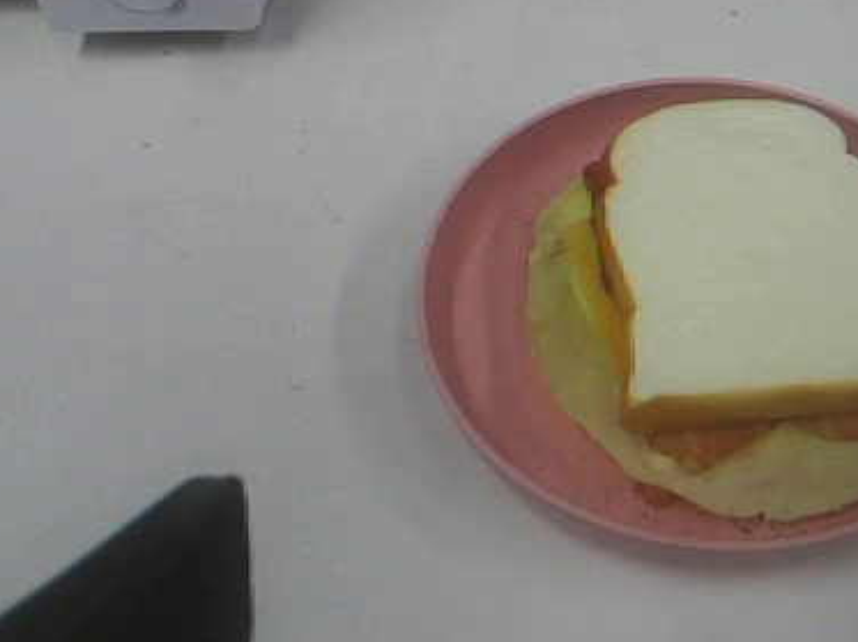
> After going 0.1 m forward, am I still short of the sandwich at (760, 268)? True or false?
true
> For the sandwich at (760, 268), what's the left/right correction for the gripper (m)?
right 0.063 m
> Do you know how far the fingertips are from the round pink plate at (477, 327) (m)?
0.304 m
